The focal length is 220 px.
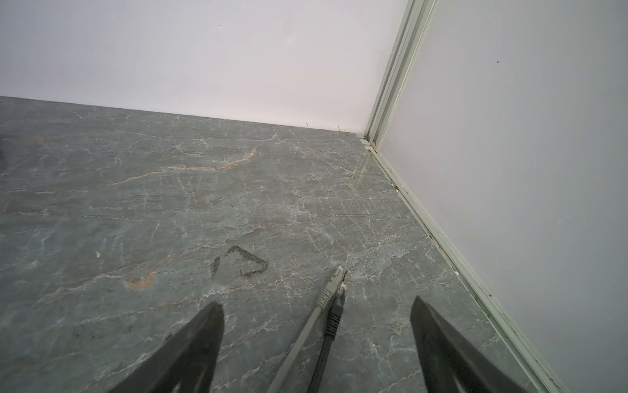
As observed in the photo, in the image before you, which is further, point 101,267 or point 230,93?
point 230,93

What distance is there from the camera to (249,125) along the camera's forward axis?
41.2 cm

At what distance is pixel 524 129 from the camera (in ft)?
0.84

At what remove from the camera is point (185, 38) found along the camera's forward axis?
351mm

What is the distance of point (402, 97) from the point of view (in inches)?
17.77

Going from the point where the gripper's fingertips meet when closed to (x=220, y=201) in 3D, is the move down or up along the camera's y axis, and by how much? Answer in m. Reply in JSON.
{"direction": "up", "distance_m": 0.037}

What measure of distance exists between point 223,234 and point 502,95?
1.212ft

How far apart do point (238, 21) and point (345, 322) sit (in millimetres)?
425

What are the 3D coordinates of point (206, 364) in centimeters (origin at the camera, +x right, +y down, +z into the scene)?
(-4.2, 6.2, 8.3)

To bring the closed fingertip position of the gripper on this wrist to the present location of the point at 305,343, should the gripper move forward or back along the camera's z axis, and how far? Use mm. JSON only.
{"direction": "forward", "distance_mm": 73}

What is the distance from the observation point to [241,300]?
0.18 m

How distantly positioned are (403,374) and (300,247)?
0.423 ft

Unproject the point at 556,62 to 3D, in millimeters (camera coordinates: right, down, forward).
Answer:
(253, -125, 232)

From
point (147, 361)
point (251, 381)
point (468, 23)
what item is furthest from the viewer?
point (468, 23)

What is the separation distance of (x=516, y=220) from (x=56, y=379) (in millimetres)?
415

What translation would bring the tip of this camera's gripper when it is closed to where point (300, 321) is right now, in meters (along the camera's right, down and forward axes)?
(-0.013, 0.051, 0.085)

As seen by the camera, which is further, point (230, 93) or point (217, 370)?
point (230, 93)

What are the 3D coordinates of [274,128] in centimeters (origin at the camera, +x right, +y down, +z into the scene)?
(-8.2, -10.7, 42.2)

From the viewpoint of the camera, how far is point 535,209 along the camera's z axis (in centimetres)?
24.5

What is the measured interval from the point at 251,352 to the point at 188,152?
0.26m

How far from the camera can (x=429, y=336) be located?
3.23 inches

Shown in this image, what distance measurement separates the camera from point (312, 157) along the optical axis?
37.4 centimetres

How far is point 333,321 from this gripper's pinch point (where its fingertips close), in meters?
0.09

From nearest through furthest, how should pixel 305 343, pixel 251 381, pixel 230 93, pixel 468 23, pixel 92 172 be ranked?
pixel 251 381 → pixel 305 343 → pixel 92 172 → pixel 468 23 → pixel 230 93

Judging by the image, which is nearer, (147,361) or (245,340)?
(147,361)

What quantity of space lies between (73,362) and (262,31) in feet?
1.40

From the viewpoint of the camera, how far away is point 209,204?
251 millimetres
